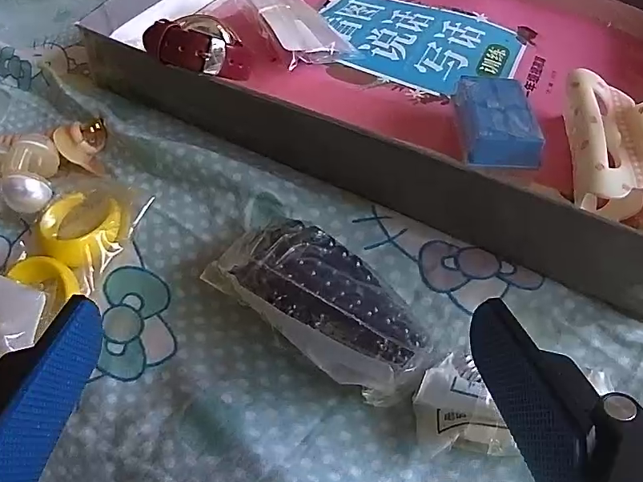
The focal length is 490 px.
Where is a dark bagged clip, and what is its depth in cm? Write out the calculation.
Position in the image: (331, 295)
Edge pixels: (296, 347), (362, 261)
Span in pixels = √((362 - 296)² + (347 - 261)²) = 108 px
True span ≈ 3.3 cm
Distance = focal length × true span / span in pixels = 490 × 3.3 / 108 = 15.0 cm
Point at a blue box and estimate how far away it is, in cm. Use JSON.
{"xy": [499, 122], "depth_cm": 17.7}
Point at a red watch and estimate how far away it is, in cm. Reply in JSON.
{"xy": [194, 46], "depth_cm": 18.6}
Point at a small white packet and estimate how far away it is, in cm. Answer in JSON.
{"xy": [459, 415], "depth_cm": 12.4}
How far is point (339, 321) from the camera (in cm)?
13.3
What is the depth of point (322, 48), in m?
0.24
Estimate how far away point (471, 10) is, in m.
0.29
